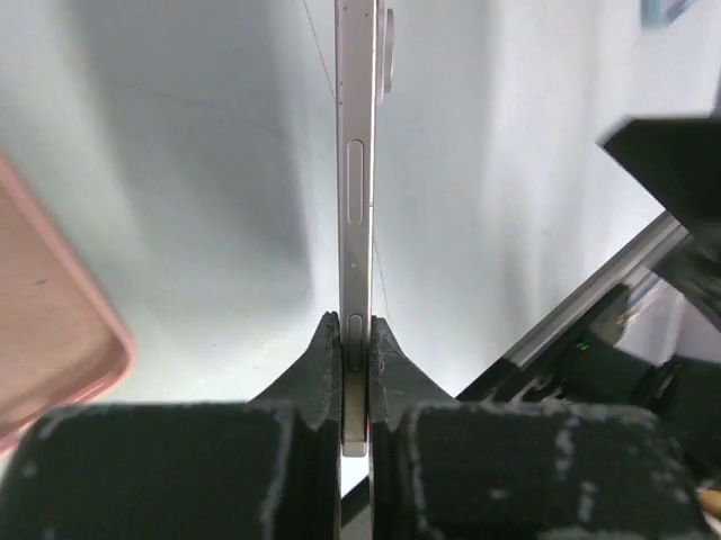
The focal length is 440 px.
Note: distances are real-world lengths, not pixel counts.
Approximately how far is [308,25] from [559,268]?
0.26m

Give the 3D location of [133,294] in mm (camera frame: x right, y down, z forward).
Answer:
(-79, 10, 150)

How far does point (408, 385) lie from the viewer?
85mm

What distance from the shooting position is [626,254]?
1.334ft

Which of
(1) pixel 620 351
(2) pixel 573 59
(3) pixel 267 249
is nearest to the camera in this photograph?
(3) pixel 267 249

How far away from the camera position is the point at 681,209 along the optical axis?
0.16m

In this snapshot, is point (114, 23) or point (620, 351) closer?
point (114, 23)

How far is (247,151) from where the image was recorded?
0.16 m

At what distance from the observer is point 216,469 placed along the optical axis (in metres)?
0.03

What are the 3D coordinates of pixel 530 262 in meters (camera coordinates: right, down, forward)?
(0.117, -0.002, 0.303)

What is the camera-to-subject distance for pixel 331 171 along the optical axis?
183 millimetres

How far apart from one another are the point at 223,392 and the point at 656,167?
19.0 cm

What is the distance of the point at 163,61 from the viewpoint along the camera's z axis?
13.3 centimetres

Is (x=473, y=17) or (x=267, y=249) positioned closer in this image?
(x=267, y=249)

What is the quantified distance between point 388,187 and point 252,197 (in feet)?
0.22

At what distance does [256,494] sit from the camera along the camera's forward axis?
1.13 inches

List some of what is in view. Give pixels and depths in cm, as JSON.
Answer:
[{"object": "phone", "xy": [357, 169], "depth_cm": 9.2}, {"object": "pink case", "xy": [45, 326], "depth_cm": 13.7}]

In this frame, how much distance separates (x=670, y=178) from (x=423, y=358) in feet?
0.52
